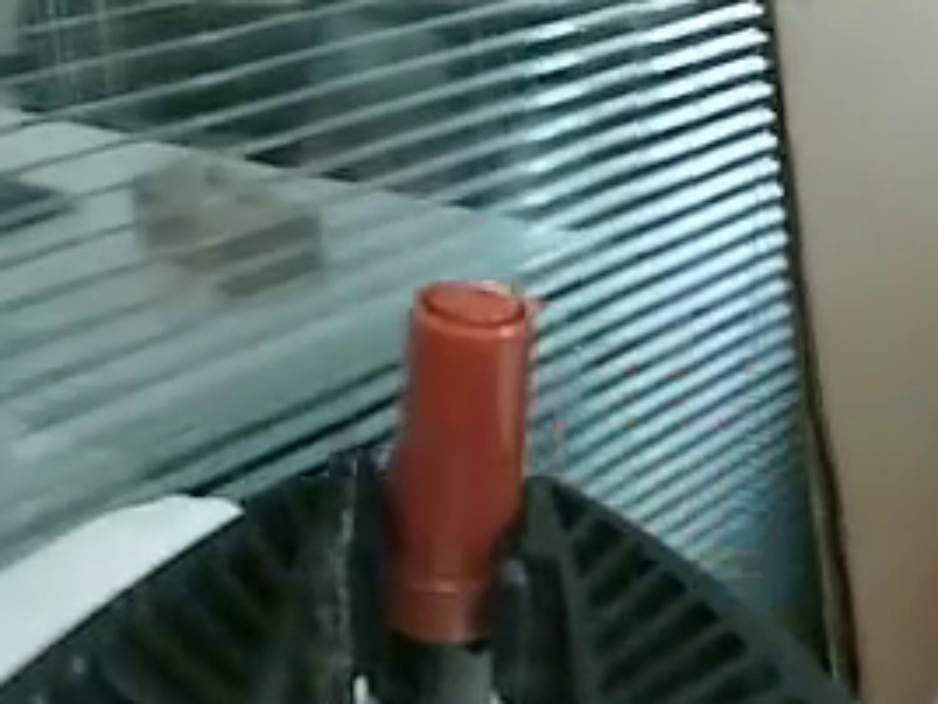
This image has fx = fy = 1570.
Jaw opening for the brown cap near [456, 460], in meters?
0.011
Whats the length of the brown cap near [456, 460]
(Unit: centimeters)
3.0
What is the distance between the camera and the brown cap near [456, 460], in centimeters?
12.8
